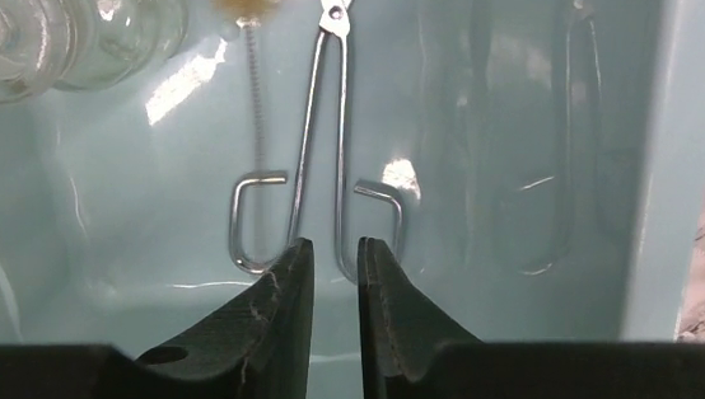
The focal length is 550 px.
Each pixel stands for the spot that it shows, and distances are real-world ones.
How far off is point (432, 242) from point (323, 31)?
10.5 cm

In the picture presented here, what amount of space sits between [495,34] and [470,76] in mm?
19

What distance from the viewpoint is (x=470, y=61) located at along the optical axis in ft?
0.73

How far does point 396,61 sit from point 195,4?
8.1cm

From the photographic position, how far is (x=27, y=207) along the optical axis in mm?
223

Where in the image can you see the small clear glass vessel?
(32, 15)

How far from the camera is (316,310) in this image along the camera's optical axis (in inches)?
10.10

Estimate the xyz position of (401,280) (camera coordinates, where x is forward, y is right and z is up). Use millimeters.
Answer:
(111, 10, -16)

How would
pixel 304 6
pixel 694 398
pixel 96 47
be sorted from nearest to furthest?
1. pixel 694 398
2. pixel 96 47
3. pixel 304 6

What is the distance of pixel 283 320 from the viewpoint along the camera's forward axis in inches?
3.54

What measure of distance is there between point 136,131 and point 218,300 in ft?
0.28

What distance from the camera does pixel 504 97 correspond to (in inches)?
8.93

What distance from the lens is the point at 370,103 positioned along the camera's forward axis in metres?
0.23

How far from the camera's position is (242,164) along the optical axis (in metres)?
0.24

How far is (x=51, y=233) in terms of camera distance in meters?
0.24

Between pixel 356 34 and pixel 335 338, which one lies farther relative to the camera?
pixel 335 338

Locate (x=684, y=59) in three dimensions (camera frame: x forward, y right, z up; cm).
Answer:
(7.9, 4.9, 2.1)
